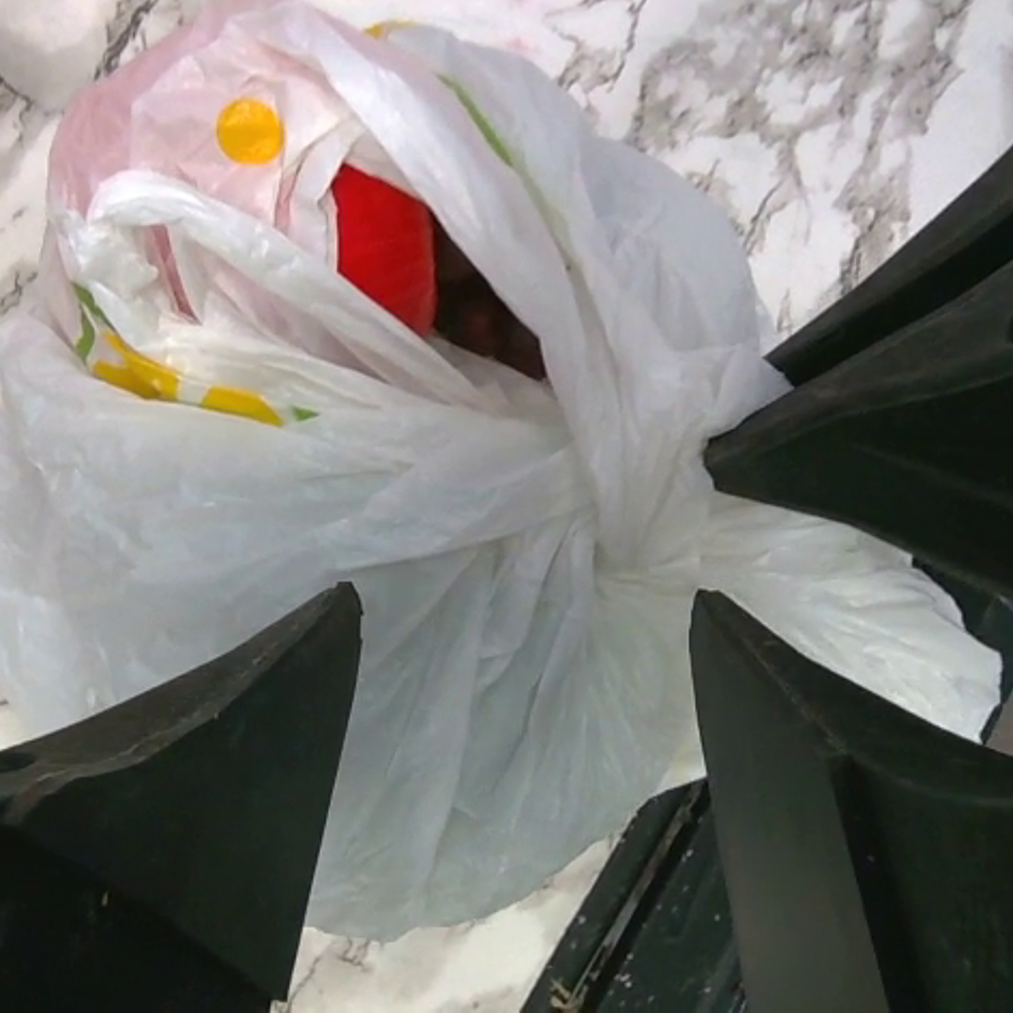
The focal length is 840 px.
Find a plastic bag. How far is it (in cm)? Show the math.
Location: (526, 531)
Endpoints: (135, 79), (598, 838)
Apparent size = √((598 - 135)² + (838 - 79)²) = 889 px
Physical size ≈ 17.9 cm
Depth = focal length × physical size / apparent size = 840 × 17.9 / 889 = 16.9 cm
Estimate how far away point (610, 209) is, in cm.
17.9
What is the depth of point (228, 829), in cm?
9.4
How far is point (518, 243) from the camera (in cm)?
15.6
